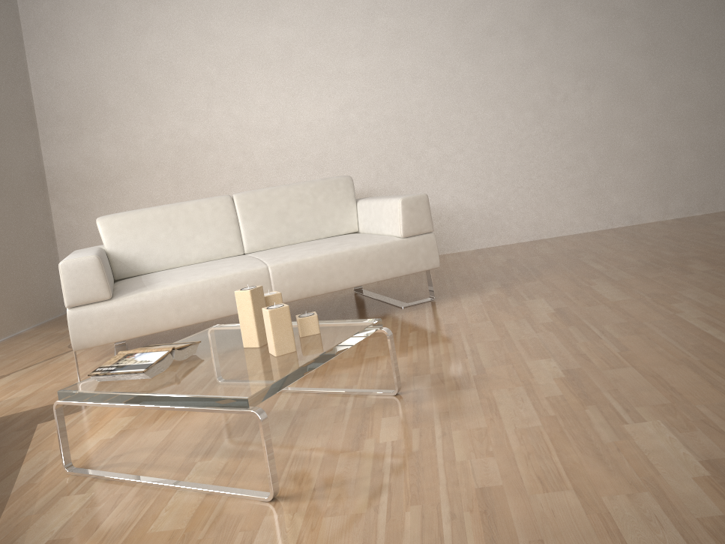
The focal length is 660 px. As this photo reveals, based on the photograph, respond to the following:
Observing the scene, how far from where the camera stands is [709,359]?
209 centimetres

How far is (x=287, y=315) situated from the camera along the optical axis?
197 centimetres

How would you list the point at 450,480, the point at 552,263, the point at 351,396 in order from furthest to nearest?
the point at 552,263
the point at 351,396
the point at 450,480

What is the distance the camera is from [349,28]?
4.94 m

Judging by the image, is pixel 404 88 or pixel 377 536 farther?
pixel 404 88

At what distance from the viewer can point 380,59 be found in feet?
16.3

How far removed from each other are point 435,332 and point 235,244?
131cm

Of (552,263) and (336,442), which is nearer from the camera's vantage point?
(336,442)

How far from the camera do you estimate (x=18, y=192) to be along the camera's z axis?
4.94 meters

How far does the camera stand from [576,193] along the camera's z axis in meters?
5.02

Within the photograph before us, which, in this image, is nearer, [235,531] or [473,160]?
[235,531]

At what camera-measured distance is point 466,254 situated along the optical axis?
4964 mm

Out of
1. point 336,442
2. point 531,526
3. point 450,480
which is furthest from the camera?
point 336,442

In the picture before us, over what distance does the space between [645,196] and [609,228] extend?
359 millimetres

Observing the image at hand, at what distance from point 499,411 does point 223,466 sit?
2.59 feet

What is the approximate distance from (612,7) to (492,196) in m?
1.69

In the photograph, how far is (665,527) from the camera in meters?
1.31

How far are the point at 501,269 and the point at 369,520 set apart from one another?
281 cm

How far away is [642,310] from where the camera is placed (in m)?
2.73

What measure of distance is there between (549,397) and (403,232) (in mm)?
1481

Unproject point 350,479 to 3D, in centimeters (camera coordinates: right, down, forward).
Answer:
(-3, 50, 171)

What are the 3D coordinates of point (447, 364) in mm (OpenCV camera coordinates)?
(310, 328, 2469)

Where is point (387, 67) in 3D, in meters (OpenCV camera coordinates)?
(0.20, -1.59, 4.97)
